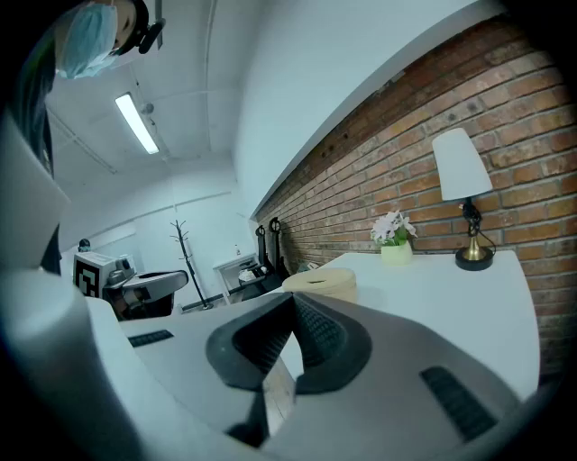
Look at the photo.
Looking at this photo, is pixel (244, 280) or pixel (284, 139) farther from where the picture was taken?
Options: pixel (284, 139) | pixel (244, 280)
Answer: pixel (244, 280)
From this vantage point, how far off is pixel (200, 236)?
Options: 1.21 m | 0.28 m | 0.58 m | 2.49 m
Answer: 2.49 m
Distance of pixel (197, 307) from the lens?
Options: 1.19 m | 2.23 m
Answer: 2.23 m
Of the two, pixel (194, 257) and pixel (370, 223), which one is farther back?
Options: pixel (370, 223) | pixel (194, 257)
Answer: pixel (194, 257)
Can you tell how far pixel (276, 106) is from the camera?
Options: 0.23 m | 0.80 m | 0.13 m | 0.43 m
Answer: 0.80 m
